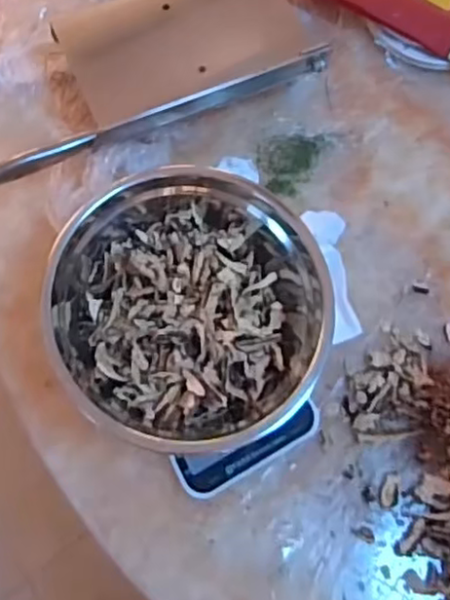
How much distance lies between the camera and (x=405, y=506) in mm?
620

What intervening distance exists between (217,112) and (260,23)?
4.44 inches

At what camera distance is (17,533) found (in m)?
1.34

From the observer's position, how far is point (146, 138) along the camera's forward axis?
27.00 inches

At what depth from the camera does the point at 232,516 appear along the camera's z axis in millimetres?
608

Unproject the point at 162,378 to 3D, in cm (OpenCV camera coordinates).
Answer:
(-5.5, 6.0, 57.3)

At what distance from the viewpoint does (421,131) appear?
2.400 ft

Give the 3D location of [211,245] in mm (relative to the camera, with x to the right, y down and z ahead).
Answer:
(-13, -54, 604)

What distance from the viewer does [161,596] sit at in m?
0.59

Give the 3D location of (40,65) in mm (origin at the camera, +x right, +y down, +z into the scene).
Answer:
(-224, -281, 721)

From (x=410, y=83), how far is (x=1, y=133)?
1.597 ft

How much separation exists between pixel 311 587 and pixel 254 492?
0.258ft

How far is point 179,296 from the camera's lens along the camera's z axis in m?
0.57

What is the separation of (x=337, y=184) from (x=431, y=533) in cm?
32.6

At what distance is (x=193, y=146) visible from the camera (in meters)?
0.70

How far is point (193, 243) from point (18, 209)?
0.679 feet

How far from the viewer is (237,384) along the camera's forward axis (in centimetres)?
57.0

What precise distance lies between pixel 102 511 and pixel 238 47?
0.47 meters
